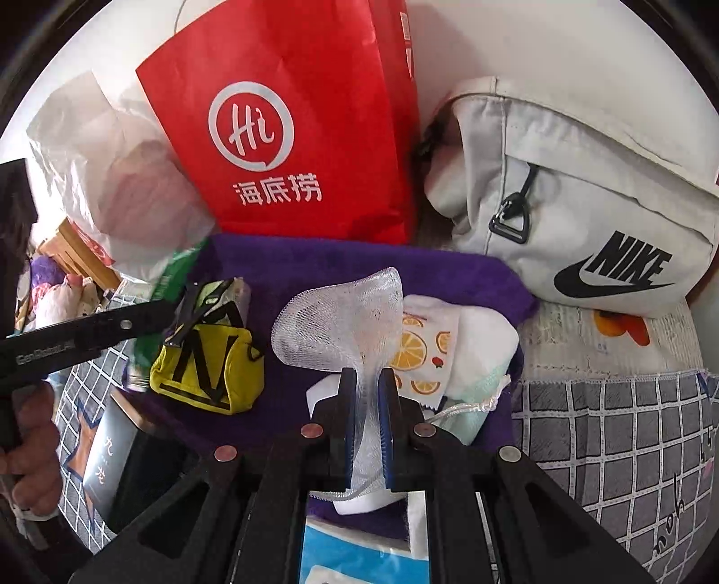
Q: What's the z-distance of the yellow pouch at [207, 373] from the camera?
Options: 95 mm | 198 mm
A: 198 mm
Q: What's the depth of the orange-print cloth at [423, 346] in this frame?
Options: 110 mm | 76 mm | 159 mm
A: 159 mm
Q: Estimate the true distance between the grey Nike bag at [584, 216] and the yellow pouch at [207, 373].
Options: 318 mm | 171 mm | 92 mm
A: 318 mm
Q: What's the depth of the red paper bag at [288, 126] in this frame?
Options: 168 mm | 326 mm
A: 168 mm
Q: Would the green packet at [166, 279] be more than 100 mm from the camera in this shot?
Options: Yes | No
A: Yes
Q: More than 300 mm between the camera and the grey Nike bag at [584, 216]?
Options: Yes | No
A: No
